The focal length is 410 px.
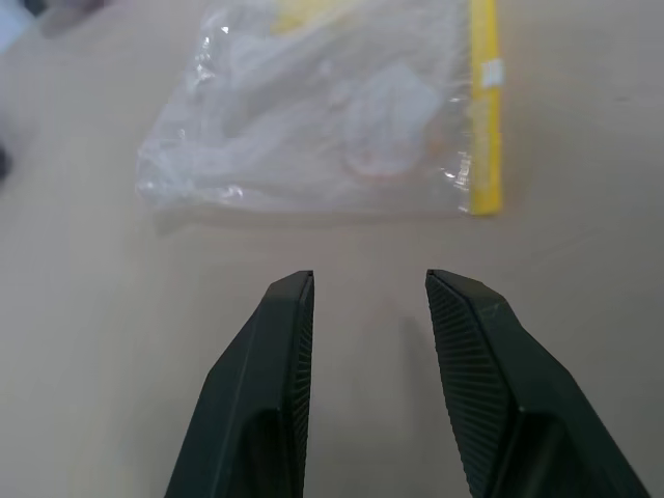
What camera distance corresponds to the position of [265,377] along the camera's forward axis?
6.2 cm

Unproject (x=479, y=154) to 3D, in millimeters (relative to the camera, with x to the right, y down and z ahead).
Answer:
(49, -32, 138)

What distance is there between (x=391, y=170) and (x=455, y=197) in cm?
2.6

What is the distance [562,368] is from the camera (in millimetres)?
63

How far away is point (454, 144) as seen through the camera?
5.63 inches

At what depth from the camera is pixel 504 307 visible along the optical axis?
2.91 inches

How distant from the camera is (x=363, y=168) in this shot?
0.504ft

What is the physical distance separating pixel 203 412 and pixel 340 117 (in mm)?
138

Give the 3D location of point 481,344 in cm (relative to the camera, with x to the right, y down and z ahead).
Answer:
(2.5, 1.6, 6.8)

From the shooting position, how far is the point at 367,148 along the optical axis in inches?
6.15

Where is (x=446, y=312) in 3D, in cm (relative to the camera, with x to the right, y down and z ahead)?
(2.4, 1.3, 8.6)

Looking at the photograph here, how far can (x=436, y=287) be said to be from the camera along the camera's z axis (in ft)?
0.305

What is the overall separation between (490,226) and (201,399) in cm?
10.0

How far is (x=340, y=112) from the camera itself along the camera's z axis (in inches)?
6.75

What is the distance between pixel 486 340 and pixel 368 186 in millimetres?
92

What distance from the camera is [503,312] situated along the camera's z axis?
73mm
